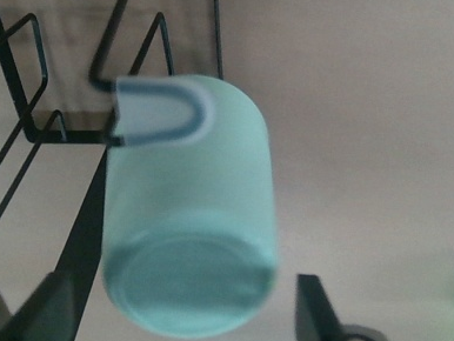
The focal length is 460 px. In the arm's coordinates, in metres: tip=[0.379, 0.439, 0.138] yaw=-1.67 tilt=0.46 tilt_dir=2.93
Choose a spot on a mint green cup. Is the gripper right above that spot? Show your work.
Mint green cup: at (189, 243)
Spot straight below the gripper: (188, 290)
Gap right in the picture ~ 0.003 m
Gap up in the picture ~ 0.035 m
Picture right, in the arm's axes = (cos(yaw), sin(yaw)) = (cos(-1.67), sin(-1.67)) = (-0.099, -0.995)
Picture up, in the arm's axes = (-sin(yaw), cos(yaw)) = (0.995, -0.099)
Move = gap right * picture right + gap up * picture up = 0.003 * (-0.099, -0.995) + 0.035 * (0.995, -0.099) = (0.035, -0.006) m
Goal = tip + move = (0.379, 0.439) + (0.035, -0.006) = (0.414, 0.433) m
Distance to move = sqrt(0.035**2 + (-0.006)**2) = 0.036 m
Lined up (within 0.02 m)? 0.036 >= 0.02, so no
